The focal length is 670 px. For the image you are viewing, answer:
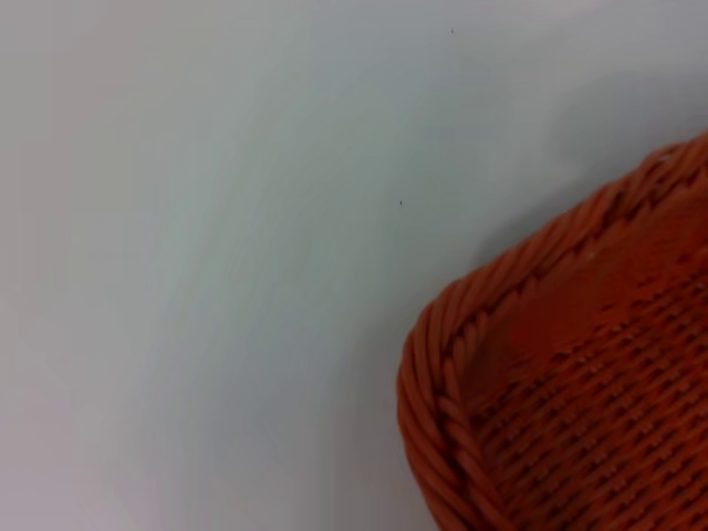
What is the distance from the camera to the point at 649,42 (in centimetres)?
33.3

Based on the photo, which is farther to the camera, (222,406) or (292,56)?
(292,56)

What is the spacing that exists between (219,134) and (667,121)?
20.9 cm

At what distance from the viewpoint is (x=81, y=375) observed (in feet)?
0.697

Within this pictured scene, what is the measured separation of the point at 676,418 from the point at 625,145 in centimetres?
12.4

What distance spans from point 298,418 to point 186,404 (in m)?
0.037

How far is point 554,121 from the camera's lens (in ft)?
0.984

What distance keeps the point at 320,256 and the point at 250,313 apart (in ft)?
0.112

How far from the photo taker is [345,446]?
0.228 meters

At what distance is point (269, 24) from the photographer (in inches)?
10.81

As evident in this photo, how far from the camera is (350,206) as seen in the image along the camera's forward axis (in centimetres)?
25.8

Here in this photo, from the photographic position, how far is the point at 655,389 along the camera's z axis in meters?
0.252

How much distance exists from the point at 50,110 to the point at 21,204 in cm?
3.7

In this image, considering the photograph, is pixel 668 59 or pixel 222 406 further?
pixel 668 59

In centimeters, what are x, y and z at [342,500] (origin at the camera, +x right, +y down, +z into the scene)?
(-0.1, 7.6, 22.2)

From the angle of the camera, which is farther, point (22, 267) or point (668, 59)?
point (668, 59)

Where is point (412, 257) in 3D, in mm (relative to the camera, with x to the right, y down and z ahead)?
(25, -4, 258)

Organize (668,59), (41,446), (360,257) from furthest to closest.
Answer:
1. (668,59)
2. (360,257)
3. (41,446)

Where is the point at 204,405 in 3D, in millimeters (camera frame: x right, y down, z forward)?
(-46, 45, 219)

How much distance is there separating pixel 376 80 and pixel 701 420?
0.181 m

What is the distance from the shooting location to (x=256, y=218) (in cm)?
24.6

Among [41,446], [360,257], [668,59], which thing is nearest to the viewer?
[41,446]

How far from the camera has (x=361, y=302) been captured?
0.246m
